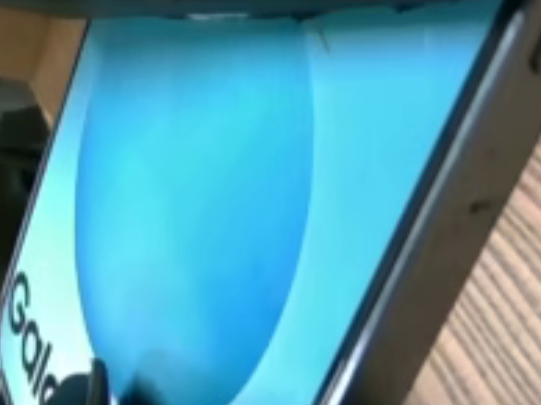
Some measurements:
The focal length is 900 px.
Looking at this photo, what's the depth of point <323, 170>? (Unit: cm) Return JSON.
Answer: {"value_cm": 7.5}
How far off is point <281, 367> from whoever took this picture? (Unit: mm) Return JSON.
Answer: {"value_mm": 78}
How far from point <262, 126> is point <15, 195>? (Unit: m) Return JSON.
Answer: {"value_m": 2.739}
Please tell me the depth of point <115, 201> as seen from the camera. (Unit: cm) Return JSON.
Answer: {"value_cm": 10.7}
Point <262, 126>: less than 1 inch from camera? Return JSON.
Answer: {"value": false}
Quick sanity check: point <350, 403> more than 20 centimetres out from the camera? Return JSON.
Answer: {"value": false}
